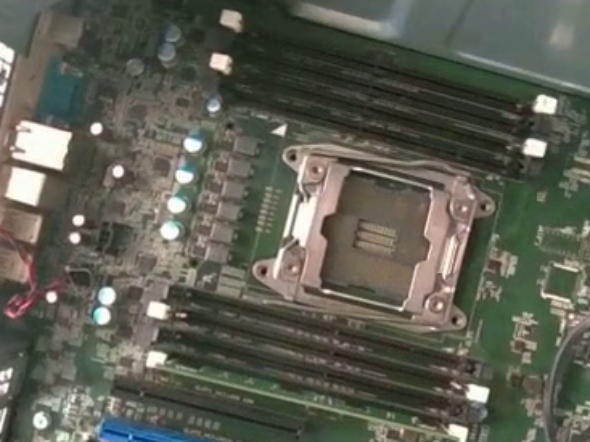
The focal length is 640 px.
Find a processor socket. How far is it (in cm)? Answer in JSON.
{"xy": [376, 227], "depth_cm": 30.2}
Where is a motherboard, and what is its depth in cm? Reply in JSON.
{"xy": [330, 243], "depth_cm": 30.0}
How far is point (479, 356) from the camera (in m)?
0.31
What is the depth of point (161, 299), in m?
0.29
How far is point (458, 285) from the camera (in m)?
0.31
